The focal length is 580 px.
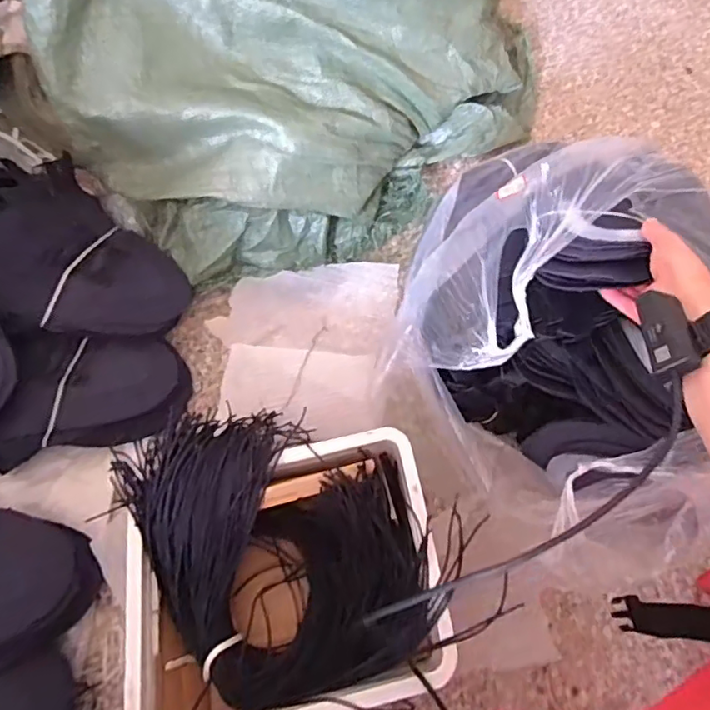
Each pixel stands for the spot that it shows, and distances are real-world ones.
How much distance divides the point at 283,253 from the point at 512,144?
1.551 feet

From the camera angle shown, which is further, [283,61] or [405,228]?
[405,228]

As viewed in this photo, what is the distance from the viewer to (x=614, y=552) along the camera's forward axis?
0.643 meters

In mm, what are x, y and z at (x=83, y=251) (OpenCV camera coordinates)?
(-362, -146, 809)

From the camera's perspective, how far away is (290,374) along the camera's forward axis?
0.845 m

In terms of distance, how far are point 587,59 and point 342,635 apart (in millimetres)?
1124

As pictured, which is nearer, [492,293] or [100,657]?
[492,293]

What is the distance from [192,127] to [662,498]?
0.754m

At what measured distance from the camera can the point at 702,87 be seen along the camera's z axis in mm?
1063

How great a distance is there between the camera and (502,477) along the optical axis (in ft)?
2.392

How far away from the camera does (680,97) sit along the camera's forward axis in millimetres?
1056

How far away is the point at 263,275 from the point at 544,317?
16.72 inches

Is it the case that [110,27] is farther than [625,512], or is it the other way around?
[110,27]

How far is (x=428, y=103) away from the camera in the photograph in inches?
34.89

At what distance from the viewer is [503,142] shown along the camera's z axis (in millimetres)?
994

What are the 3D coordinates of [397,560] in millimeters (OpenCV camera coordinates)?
(49, 214, 654)

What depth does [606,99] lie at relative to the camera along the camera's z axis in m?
1.069

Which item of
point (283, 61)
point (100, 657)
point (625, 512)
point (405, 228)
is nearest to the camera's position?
point (625, 512)

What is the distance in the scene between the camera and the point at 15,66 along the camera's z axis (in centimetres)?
98.4

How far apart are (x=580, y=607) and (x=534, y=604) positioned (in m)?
0.058

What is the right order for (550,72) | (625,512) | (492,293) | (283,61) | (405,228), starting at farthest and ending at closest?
(550,72), (405,228), (283,61), (625,512), (492,293)

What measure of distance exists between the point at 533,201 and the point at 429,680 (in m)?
0.485

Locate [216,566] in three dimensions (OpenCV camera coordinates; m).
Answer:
(-0.135, 0.206, 0.637)
